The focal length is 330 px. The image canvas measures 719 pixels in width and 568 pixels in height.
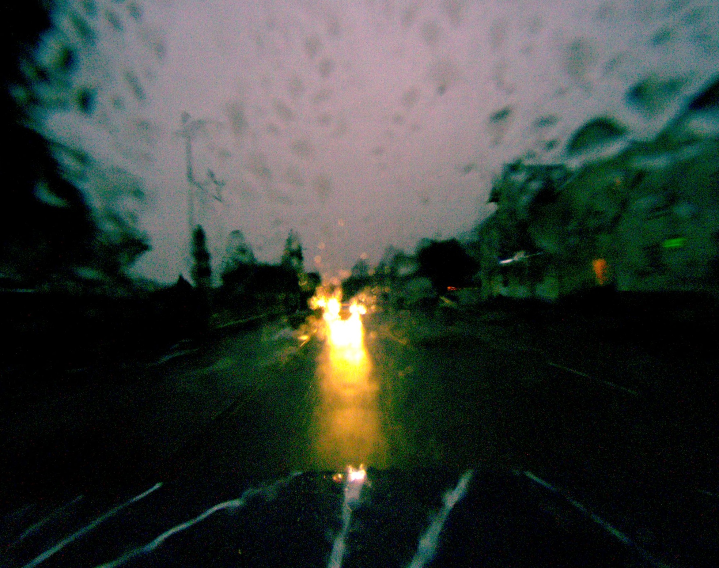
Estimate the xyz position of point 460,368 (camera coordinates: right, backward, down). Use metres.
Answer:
(2.36, -7.75, 2.02)

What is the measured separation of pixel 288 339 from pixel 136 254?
290 inches

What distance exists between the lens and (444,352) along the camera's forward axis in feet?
32.2

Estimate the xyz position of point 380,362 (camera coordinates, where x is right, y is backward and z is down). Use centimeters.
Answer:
(54, -904, 218)

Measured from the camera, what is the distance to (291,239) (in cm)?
6616

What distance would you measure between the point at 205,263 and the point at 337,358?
32.0 feet

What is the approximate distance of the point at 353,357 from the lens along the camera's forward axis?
9.80m

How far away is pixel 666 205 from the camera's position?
56.2 ft

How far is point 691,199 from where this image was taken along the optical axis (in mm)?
15790

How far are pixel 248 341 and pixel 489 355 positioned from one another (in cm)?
931

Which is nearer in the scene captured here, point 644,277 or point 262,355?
point 262,355

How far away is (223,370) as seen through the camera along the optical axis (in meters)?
8.07

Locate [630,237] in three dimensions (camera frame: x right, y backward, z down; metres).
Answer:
(15.08, -18.86, -2.55)

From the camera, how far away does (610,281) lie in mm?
25297

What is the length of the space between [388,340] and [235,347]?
6.14 metres

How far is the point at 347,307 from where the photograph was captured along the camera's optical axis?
2982 centimetres

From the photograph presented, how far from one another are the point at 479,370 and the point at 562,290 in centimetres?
2123

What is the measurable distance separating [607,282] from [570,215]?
5.95 meters

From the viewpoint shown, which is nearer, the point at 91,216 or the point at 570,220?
the point at 91,216

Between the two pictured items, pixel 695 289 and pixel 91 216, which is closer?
pixel 91 216

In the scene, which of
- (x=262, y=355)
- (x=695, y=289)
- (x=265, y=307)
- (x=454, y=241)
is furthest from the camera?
(x=454, y=241)

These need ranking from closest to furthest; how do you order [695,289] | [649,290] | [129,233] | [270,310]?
[129,233], [695,289], [649,290], [270,310]

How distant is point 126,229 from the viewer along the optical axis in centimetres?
791
